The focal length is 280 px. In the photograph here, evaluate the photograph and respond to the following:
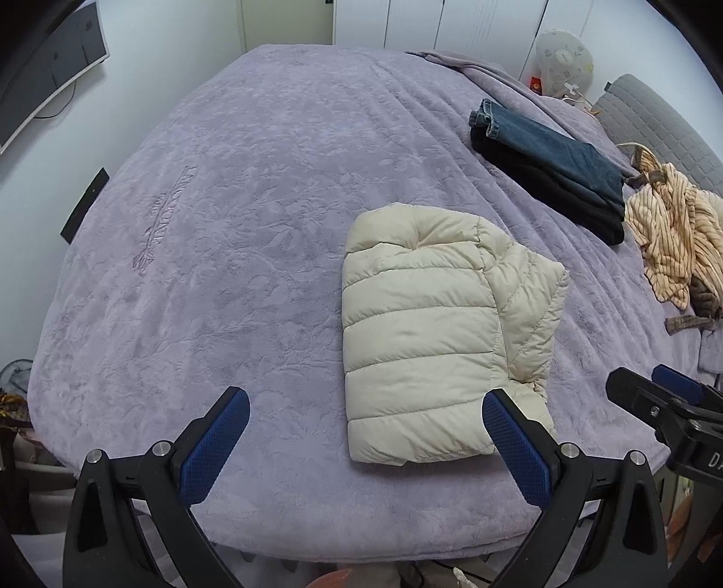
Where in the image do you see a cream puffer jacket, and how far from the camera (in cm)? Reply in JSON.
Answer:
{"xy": [420, 326], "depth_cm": 25.3}

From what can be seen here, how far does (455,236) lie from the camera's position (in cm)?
28.6

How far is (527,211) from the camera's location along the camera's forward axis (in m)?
0.44

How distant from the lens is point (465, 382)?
22.7 centimetres

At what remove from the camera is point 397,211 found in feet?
1.01

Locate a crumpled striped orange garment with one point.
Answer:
(678,226)

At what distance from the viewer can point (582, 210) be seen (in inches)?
18.52

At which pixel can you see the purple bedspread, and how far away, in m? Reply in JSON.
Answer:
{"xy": [226, 226], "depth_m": 0.389}

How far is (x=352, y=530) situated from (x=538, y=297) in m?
0.32

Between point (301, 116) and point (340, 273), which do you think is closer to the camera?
point (340, 273)

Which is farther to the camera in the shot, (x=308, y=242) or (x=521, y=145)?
(x=521, y=145)

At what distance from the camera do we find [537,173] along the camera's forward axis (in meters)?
0.48

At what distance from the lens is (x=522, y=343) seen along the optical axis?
0.786 ft

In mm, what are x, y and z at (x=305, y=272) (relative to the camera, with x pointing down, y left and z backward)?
(-45, 79, -363)

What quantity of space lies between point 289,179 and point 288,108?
0.33 meters

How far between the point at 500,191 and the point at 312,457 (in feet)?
1.78

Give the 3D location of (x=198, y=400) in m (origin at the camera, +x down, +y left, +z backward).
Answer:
(0.113, 0.200, -0.280)

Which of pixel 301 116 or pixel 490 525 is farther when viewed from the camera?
pixel 301 116

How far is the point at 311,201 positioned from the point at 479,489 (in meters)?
0.47

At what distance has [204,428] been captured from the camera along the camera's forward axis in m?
0.08
